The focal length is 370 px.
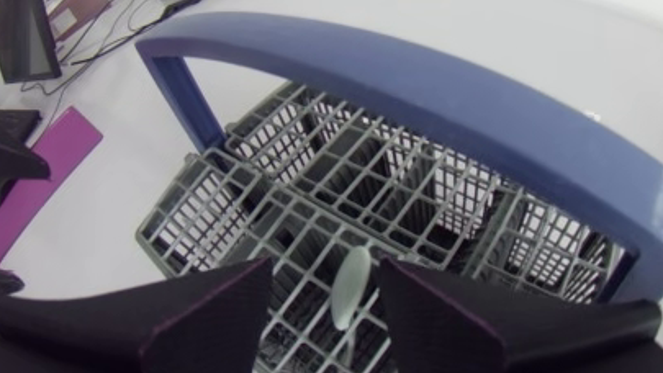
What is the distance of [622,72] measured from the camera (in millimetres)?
326

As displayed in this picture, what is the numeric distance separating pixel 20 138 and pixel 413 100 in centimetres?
88.2

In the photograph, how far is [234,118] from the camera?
1.427 feet

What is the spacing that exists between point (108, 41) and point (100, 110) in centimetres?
39.2

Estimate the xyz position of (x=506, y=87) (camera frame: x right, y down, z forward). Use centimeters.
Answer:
(3.1, -1.7, 6.0)

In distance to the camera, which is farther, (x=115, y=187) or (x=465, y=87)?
(x=115, y=187)

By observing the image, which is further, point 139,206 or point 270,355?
point 139,206

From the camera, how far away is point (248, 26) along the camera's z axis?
0.302ft

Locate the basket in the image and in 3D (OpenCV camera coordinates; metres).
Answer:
(313,187), at (-0.009, 0.000, 0.186)

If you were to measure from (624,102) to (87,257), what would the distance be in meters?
0.625

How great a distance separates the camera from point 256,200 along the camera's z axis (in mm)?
191

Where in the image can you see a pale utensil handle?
(356, 283)

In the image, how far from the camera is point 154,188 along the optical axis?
39.8 centimetres

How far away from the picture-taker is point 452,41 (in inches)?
16.75

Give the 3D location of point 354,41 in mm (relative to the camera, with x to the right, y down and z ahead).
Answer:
(5, -30, 74)

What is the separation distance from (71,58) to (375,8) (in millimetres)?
919

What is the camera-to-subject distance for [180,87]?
172 mm

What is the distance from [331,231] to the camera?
0.535ft

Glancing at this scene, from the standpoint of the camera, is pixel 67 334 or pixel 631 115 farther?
pixel 631 115
